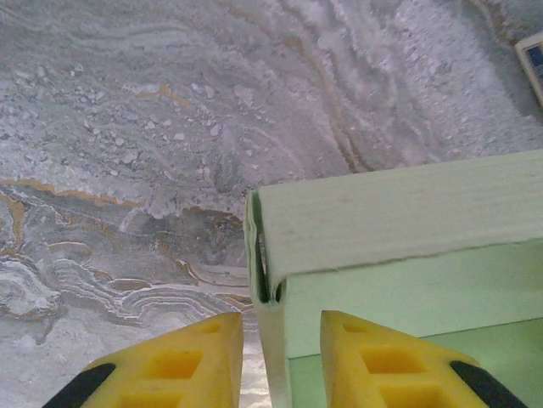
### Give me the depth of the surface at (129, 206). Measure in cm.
14.4cm.

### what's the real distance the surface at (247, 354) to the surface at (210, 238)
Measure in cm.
6.2cm.

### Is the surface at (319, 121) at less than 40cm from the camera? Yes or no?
Yes.

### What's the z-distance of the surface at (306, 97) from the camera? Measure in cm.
15.9cm.

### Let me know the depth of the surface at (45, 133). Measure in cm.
13.3cm.

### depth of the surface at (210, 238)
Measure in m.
0.154m.

